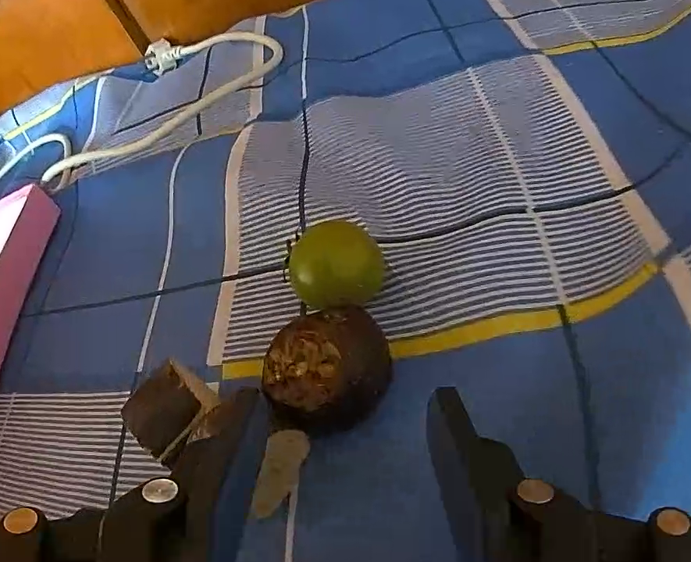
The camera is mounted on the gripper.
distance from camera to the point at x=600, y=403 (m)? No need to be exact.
0.12
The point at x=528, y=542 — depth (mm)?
63
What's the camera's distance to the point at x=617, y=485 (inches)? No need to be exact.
4
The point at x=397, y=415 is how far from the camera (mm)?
146
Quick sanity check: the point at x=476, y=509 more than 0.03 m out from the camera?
yes
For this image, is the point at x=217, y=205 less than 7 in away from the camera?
no
